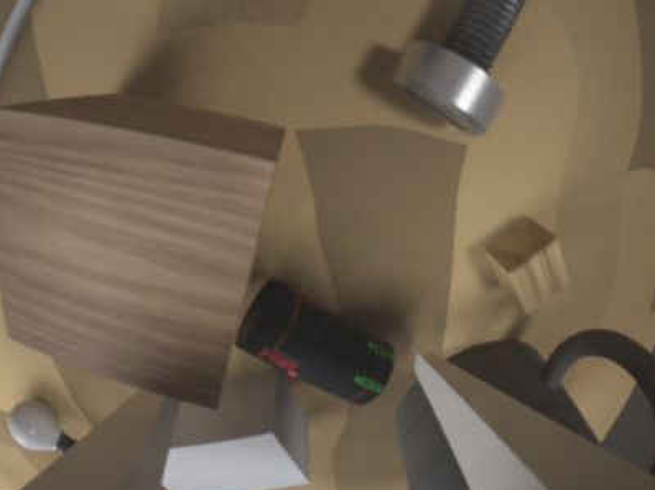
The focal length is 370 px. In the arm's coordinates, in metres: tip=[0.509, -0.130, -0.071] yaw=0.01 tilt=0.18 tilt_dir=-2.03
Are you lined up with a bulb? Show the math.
Bulb: at (38, 428)
Going straight down, the gripper lands at: (302, 361)
Gap right in the image ≈ -0.137 m
Gap up in the image ≈ -0.054 m
Image right, in the arm's axes = (cos(yaw), sin(yaw)) = (cos(0.01), sin(0.01)) = (1.000, 0.010)
Image up, in the arm's axes = (-sin(yaw), cos(yaw)) = (-0.010, 1.000)
Move = gap right · image right + gap up · image up = -0.137 · (1.000, 0.010) + (-0.054) · (-0.010, 1.000) = (-0.136, -0.055) m
Goal = tip + move = (0.509, -0.130) + (-0.136, -0.055) = (0.373, -0.185) m
Distance to move = √((-0.136)² + (-0.055)²) = 0.147 m
Lined up (within 0.02 m)? 0.147 ≥ 0.02, so no
